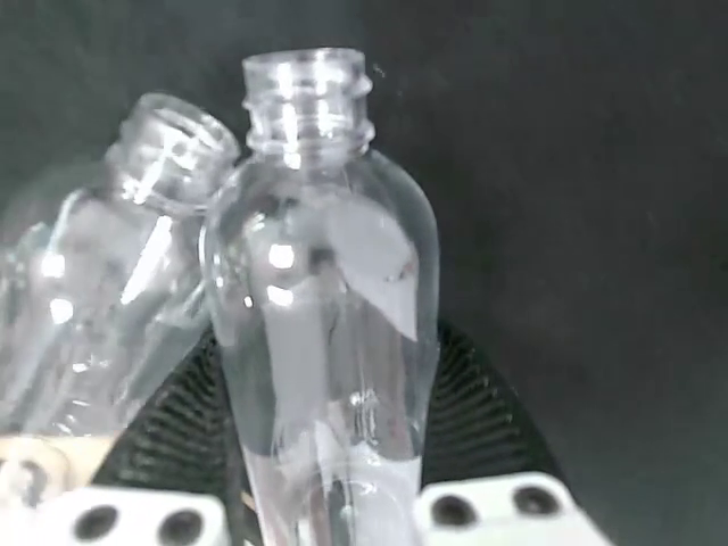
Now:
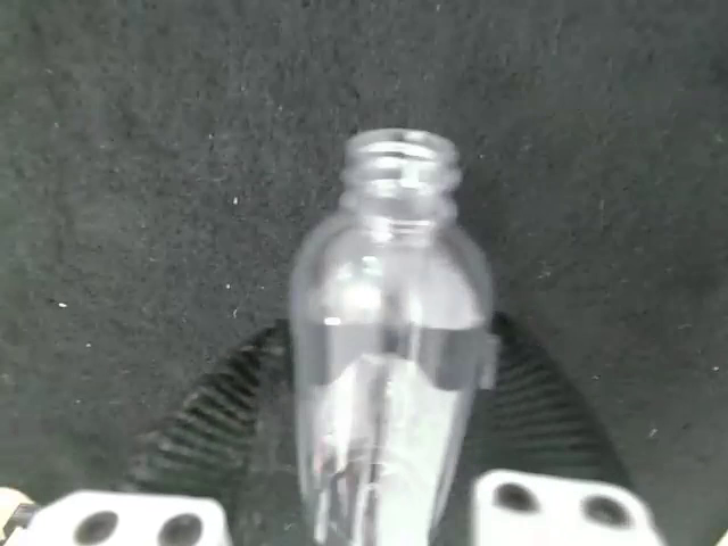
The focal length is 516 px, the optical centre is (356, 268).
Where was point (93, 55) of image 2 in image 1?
out of view
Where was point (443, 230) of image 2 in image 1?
moved
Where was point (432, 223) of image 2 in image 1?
moved
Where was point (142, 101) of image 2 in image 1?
out of view
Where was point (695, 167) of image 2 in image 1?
out of view
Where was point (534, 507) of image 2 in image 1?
on the gripper
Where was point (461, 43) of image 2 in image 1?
out of view
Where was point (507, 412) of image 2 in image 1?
on the gripper
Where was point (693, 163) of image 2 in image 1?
out of view
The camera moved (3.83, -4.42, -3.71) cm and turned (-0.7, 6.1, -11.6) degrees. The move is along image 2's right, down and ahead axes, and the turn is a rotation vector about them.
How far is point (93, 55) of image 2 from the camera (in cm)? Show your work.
Match in image 1: out of view, so can't triangulate
Depth ~ 11.6 cm
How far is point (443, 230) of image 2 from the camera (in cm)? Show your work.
Match in image 1: it moved, so can't triangulate
Depth ~ 12.3 cm
